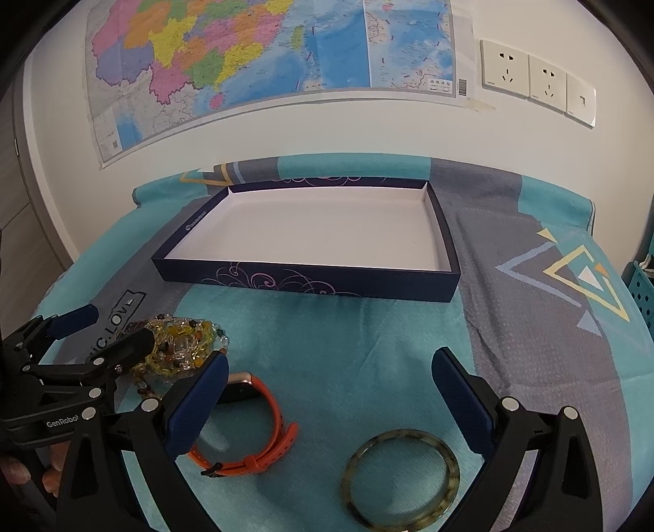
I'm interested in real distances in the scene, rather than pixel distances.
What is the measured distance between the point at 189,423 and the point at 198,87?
52.8cm

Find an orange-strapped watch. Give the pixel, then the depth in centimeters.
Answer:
[253,433], 12.5 centimeters

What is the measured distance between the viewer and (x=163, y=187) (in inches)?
18.08

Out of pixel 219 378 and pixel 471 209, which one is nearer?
pixel 219 378

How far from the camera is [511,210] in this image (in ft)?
1.08

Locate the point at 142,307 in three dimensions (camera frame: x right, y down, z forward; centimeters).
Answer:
(-19.7, 2.7, 21.1)

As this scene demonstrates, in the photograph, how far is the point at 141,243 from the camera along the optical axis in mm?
318

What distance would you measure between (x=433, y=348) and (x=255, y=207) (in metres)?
0.29

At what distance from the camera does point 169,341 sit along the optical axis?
16.5cm

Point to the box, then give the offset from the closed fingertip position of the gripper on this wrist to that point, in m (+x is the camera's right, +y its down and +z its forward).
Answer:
(310, 282), offset (-0.015, -0.037, 0.067)

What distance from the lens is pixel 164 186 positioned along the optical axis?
45.6cm

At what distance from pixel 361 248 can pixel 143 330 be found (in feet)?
0.66

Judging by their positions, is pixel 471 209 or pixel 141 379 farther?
pixel 471 209

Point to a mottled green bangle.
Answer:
(400, 477)

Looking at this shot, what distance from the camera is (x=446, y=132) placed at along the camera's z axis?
1.023 ft

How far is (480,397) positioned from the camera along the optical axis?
68 millimetres

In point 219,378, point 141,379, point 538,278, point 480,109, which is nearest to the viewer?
point 219,378

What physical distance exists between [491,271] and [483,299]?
0.140ft

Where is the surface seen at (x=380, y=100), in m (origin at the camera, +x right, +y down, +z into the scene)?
(0.079, -0.280, 0.305)

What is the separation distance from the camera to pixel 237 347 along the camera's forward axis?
0.566 ft
